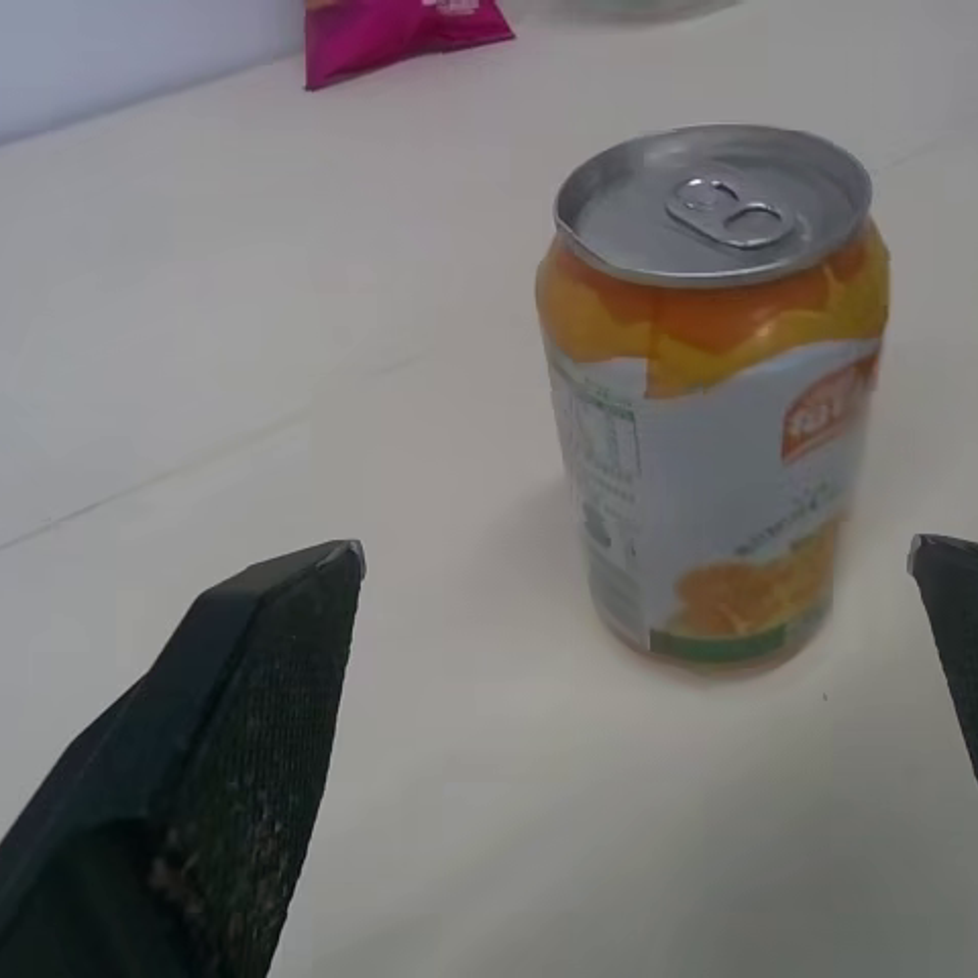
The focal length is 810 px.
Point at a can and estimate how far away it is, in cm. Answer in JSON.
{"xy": [716, 398], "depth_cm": 12.8}
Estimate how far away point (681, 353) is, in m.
0.13
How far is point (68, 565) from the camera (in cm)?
25.0
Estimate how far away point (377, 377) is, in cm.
29.6
